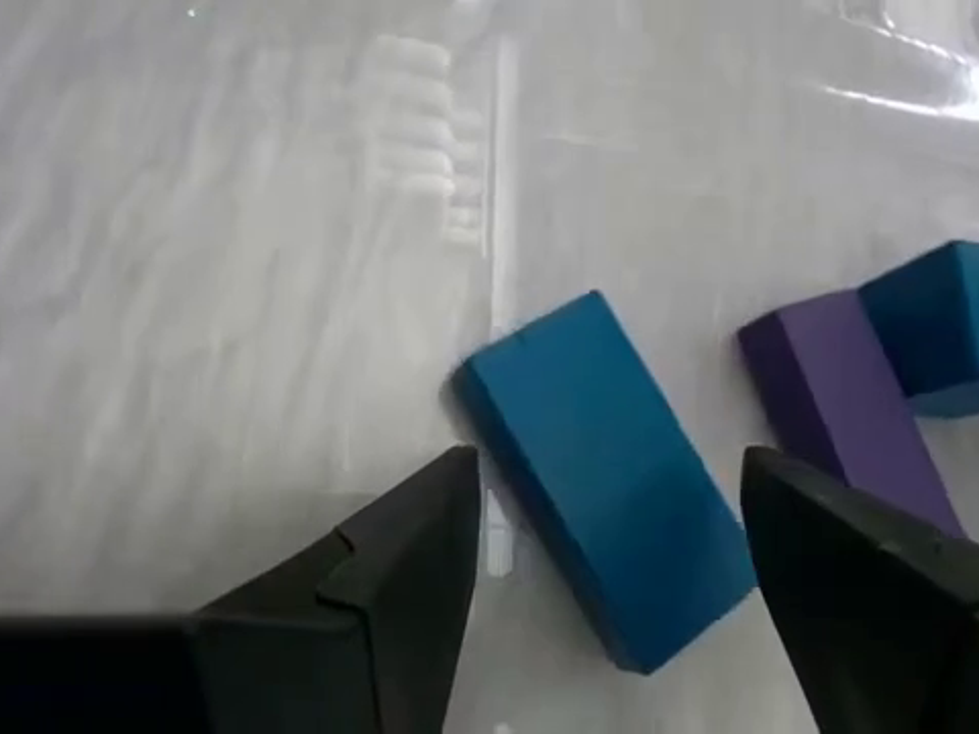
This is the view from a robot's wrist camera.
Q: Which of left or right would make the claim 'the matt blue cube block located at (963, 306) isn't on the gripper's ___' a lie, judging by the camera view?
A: Right
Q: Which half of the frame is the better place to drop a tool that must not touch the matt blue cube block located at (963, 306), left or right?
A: Left
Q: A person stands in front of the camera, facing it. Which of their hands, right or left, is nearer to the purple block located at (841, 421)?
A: Left
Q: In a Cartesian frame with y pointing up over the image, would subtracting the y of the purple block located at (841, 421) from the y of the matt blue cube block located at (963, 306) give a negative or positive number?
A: Positive
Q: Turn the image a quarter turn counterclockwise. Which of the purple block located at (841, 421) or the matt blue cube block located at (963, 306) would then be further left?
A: The matt blue cube block
